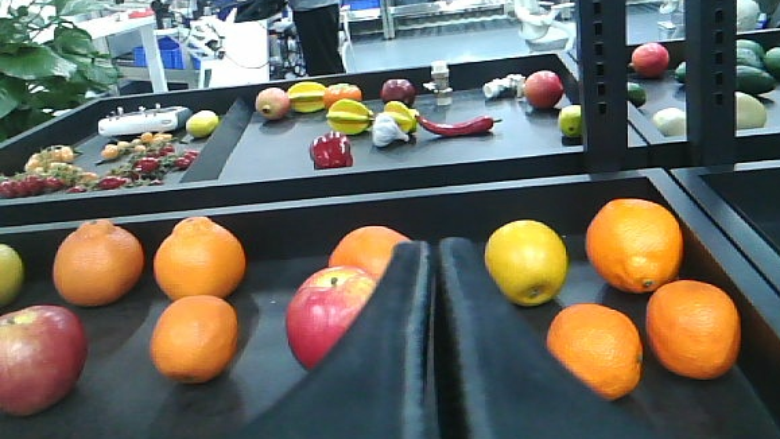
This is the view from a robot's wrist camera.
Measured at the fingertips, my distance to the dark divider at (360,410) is 2.1in.
